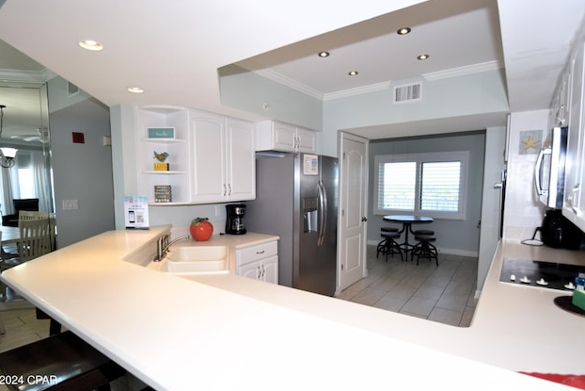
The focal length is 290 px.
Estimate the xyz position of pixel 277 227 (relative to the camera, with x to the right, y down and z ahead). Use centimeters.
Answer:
(-16, 35, 322)

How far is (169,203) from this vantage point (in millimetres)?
2721

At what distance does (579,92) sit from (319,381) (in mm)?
1406

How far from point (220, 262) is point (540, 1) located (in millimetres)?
2231

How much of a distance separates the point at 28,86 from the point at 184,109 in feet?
7.83

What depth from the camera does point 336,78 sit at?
3.15 meters

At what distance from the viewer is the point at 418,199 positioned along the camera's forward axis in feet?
20.7

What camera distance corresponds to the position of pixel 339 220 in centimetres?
376

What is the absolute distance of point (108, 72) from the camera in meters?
1.82

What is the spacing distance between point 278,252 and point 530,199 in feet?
8.01

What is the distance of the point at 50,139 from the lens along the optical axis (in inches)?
140

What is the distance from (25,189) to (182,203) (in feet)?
9.21

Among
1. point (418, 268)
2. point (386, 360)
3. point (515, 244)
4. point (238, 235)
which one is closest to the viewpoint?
point (386, 360)

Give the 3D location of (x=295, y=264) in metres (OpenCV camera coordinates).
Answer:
(0.03, 0.73, 3.11)

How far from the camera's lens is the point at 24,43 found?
1436 millimetres

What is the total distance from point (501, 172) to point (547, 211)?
98 cm

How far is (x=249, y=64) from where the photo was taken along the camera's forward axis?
2.66 meters

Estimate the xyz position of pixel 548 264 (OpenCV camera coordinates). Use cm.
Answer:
(167, 45, 192)

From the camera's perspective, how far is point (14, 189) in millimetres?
3979

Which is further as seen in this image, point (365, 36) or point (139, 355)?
point (365, 36)

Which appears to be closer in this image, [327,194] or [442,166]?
[327,194]

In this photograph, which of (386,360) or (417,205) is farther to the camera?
(417,205)

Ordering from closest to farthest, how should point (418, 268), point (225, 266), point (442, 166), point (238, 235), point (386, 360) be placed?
point (386, 360) < point (225, 266) < point (238, 235) < point (418, 268) < point (442, 166)
